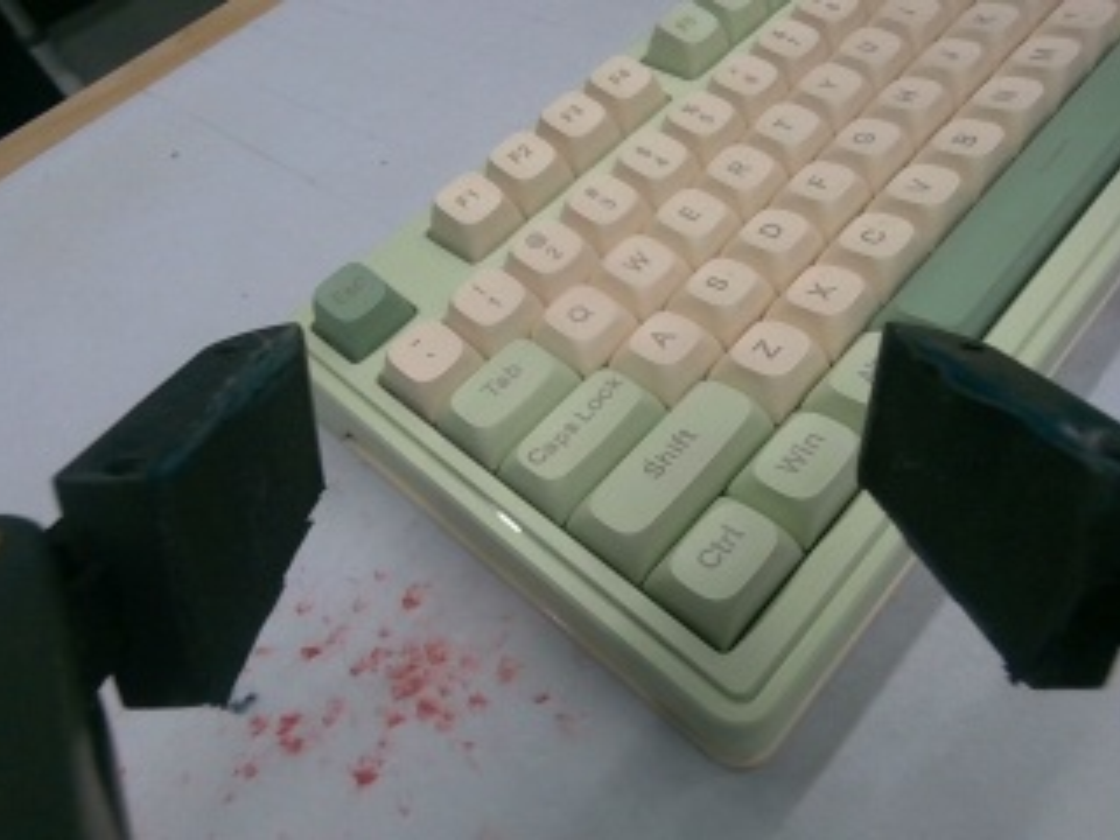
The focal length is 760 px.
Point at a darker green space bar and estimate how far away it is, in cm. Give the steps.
Location: (967, 281)
Opposite edges: (1017, 160), (1080, 215)
Size in pixels = √((1080 - 1017)² + (215 - 160)²) = 84 px
Real size ≈ 1.8 cm
Depth = focal length · real size / size in pixels = 760 · 1.8 / 84 = 16.3 cm
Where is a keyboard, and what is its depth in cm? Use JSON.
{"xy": [834, 166], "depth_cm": 17.5}
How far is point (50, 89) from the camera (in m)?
1.382
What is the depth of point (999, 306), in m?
0.152
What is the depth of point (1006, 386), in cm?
8.2
